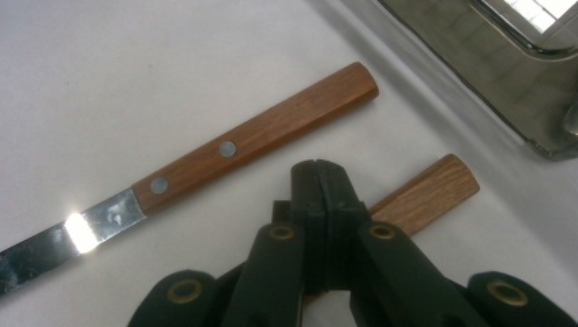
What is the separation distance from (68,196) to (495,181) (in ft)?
0.543

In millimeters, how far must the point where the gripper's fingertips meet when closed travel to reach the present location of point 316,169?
17

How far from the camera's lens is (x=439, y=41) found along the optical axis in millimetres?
116

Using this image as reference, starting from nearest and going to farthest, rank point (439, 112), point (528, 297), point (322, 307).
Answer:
point (528, 297), point (322, 307), point (439, 112)

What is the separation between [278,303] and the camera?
5.0 centimetres

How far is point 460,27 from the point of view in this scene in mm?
105

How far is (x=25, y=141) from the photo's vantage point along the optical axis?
120 millimetres

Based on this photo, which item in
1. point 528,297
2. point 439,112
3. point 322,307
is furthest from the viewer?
point 439,112

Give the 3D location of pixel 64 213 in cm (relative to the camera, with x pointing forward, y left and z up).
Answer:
(11.3, 8.6, -1.9)

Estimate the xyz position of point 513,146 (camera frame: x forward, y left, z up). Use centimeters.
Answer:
(11.7, -8.9, 0.7)

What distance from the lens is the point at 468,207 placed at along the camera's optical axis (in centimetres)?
11.2

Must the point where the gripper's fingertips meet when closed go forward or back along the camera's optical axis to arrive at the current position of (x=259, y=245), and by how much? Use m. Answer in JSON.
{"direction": "back", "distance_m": 0.047}

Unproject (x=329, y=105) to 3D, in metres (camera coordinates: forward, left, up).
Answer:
(0.111, -0.015, 0.022)

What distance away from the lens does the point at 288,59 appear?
0.127 metres

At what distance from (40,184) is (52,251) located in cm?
2.8

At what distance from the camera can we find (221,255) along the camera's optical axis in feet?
0.357

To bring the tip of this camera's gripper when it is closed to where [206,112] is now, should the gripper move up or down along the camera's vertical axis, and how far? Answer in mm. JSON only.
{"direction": "up", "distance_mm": 28}

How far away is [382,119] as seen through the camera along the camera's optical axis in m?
0.120

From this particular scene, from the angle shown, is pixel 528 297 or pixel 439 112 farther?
pixel 439 112

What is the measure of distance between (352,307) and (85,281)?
0.096 m

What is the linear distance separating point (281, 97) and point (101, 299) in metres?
0.101

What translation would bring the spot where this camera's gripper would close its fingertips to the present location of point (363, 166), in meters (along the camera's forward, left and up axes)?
(0.003, -0.020, 0.005)

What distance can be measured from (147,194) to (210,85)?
0.051 m

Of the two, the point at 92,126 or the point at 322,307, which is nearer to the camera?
the point at 322,307

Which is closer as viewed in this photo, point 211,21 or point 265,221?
point 265,221

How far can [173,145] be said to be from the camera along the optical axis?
0.389 ft

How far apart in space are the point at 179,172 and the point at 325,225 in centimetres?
5.8
